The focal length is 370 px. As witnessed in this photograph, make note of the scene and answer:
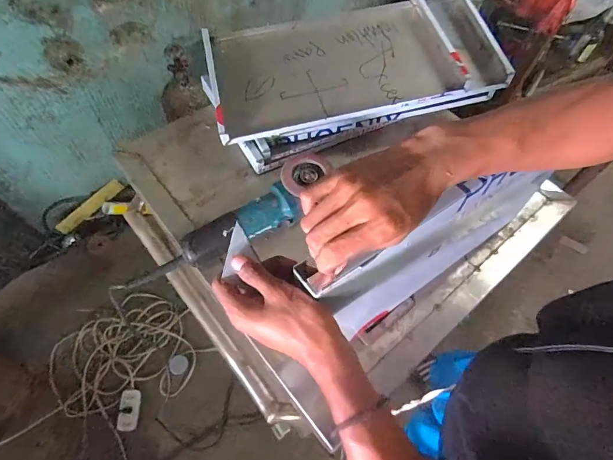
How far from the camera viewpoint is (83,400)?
1.20 m

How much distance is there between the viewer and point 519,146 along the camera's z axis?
0.33 meters

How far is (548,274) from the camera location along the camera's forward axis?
1498mm

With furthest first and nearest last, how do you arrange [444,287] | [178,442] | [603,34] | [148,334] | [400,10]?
[603,34] → [148,334] → [178,442] → [400,10] → [444,287]

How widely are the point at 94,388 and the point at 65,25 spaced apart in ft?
3.57

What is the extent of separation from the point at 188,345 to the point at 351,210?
1.21 meters

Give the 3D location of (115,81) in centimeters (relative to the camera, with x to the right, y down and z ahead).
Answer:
(-59.7, -46.5, 116.3)

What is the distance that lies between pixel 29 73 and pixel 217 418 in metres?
1.17

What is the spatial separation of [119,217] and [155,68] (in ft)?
2.06

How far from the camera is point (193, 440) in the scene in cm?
117.7

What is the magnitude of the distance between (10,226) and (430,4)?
147.4 cm

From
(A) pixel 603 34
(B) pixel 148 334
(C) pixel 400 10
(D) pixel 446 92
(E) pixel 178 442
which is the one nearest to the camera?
(D) pixel 446 92

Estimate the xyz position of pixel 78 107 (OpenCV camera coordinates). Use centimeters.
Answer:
(-70.2, -37.6, 114.7)

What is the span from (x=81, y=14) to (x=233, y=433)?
4.307 feet

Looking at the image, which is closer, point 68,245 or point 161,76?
point 161,76

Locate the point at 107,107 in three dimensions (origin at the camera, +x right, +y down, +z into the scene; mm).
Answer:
(-642, -395, 1199)

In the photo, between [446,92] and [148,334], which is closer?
[446,92]

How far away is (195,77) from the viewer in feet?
3.88

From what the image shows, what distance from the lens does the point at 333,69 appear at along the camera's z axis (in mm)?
778

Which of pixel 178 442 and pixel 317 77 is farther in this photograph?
pixel 178 442

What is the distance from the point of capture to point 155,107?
1.28 metres

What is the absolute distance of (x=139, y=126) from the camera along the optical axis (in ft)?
4.23

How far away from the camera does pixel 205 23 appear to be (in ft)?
3.82
